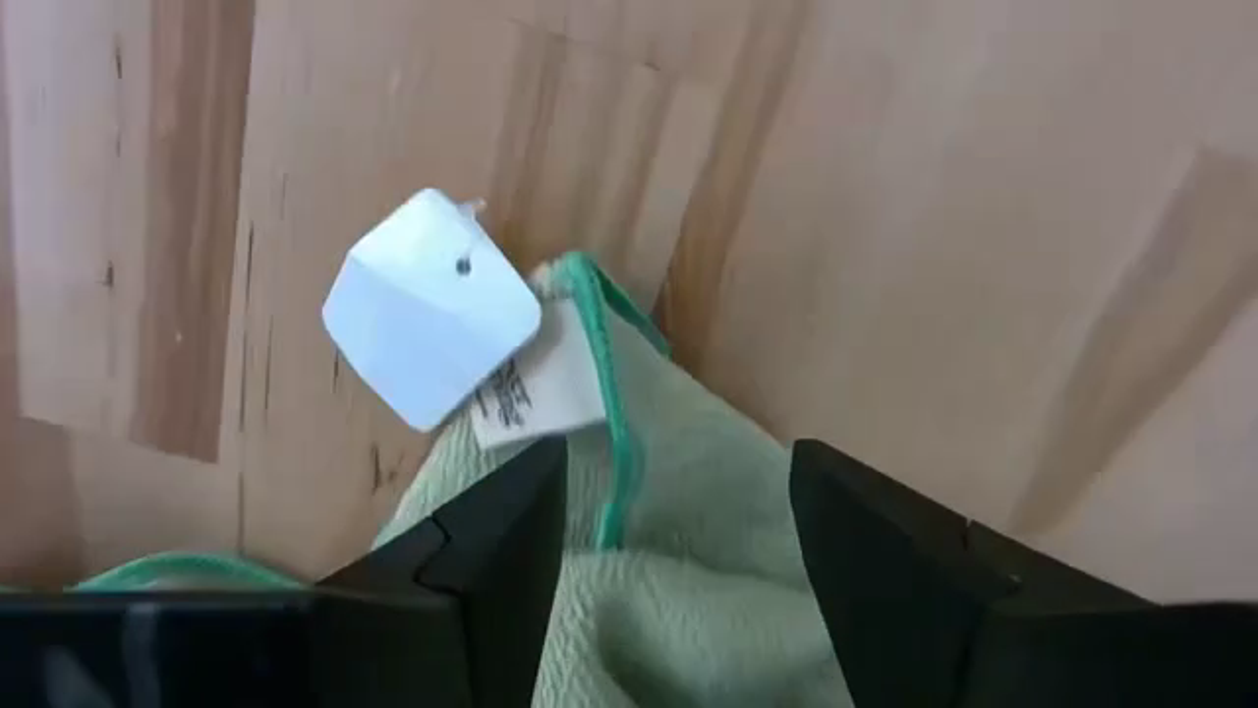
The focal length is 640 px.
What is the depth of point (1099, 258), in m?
0.130
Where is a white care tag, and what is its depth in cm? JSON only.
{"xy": [539, 400], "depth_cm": 11.9}
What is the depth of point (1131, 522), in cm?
15.4
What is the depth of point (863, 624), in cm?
7.9
